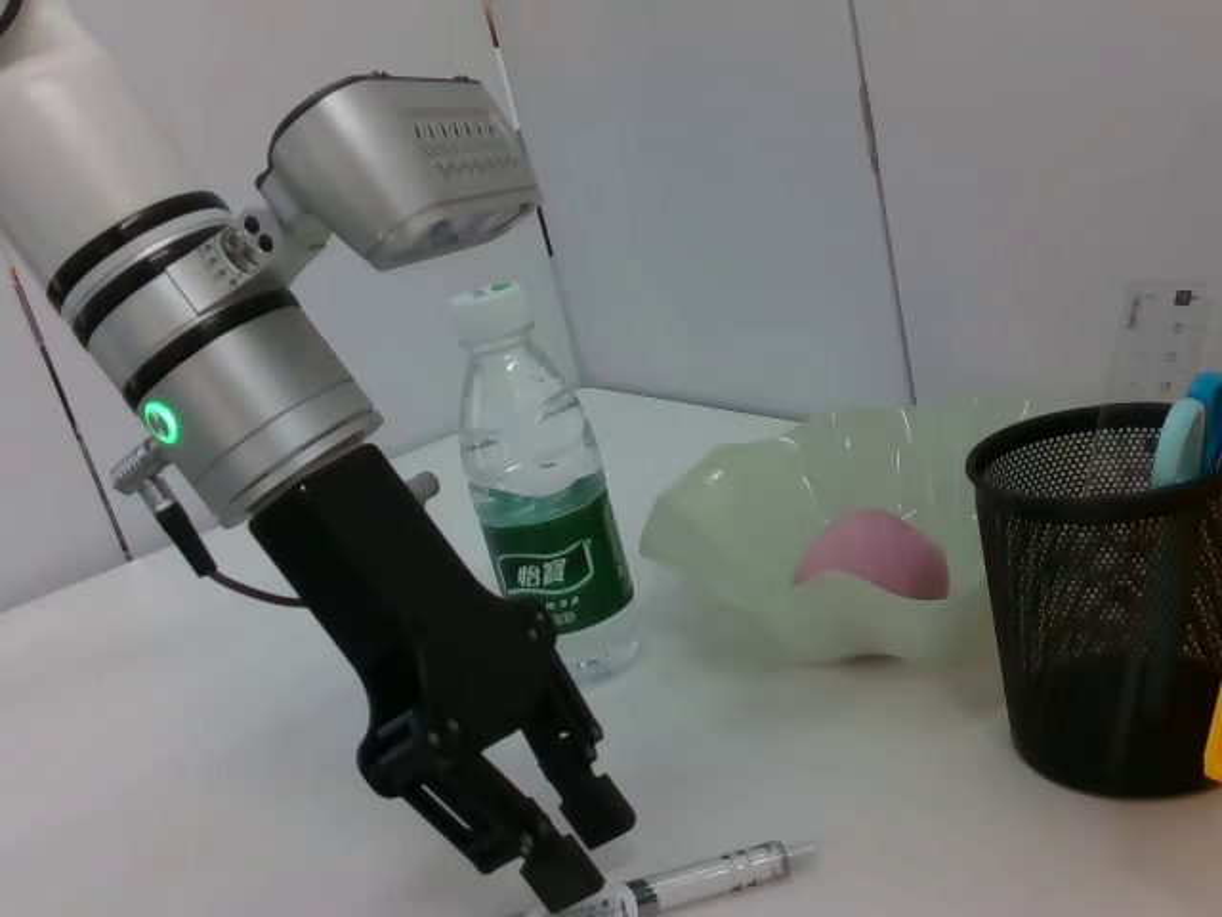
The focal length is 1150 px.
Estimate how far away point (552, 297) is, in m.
1.015
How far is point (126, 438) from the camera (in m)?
0.853
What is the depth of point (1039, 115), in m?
0.550
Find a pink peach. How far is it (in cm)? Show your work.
Pixel: (873, 553)
Opposite edges: (814, 542), (945, 560)
Size in pixels = sqrt((945 - 814)^2 + (560 - 542)^2) = 132 px
True size ≈ 5.4 cm
Depth = focal length * true size / size in pixels = 1150 * 5.4 / 132 = 47.0 cm
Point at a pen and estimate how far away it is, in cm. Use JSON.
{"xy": [716, 877], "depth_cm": 37.2}
